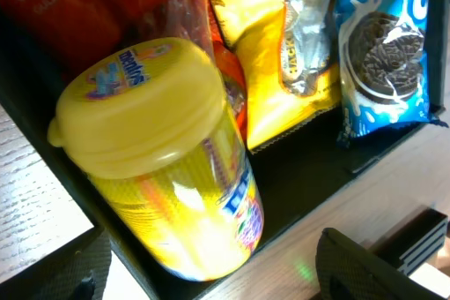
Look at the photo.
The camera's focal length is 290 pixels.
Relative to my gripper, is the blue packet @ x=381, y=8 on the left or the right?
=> Right
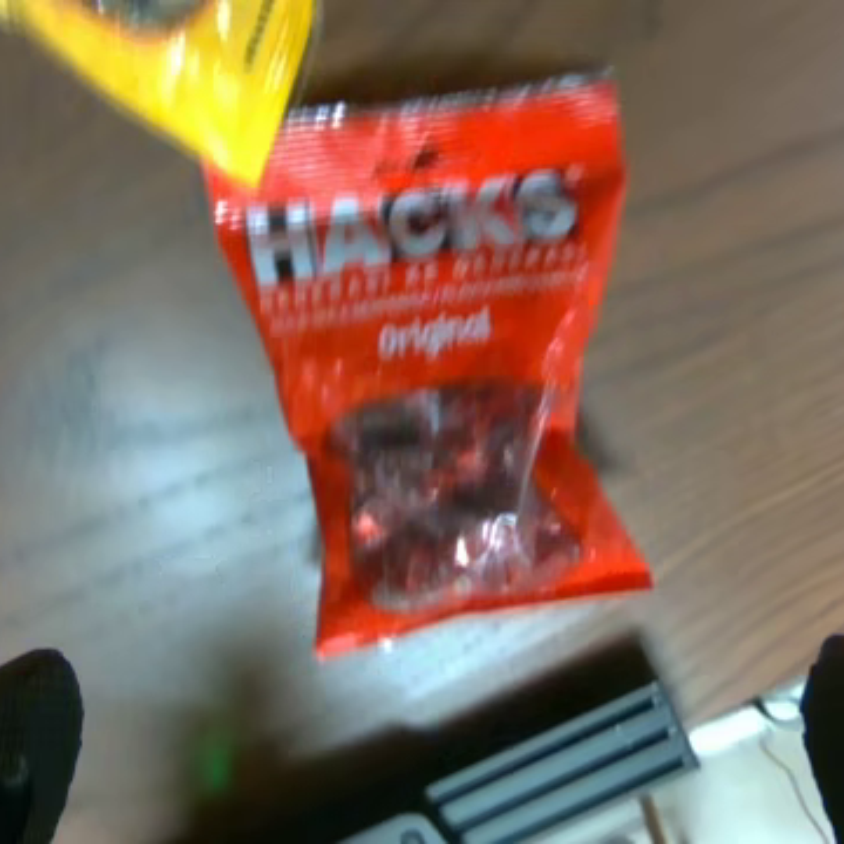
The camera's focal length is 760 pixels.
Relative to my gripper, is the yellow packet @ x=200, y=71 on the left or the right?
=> Left
